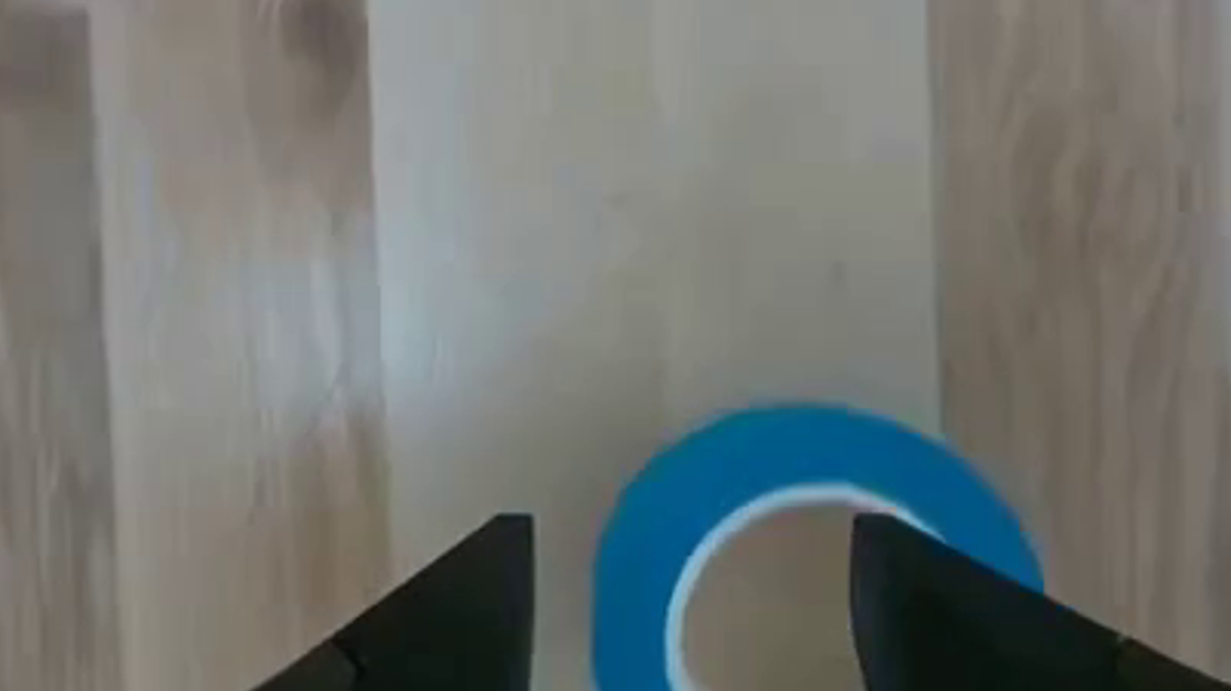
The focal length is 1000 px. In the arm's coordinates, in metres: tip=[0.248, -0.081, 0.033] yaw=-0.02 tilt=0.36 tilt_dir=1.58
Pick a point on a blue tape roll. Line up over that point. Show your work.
Blue tape roll: at (775, 459)
Where the gripper would land: (686, 525)
Offset right in the image ≈ 0.012 m
Offset up in the image ≈ 0.008 m
Image right, in the arm's axes = (cos(yaw), sin(yaw)) = (cos(-0.02), sin(-0.02)) = (1.000, -0.020)
Image up, in the arm's axes = (-sin(yaw), cos(yaw)) = (0.020, 1.000)
Move = offset right · image right + offset up · image up = 0.012 · (1.000, -0.020) + 0.008 · (0.020, 1.000) = (0.012, 0.008) m
New position = tip + move = (0.248, -0.081) + (0.012, 0.008) = (0.260, -0.073) m
Distance to move = √(0.012² + 0.008²) = 0.014 m
Lined up before moving (within 0.02 m)? 0.014 < 0.02, so yes
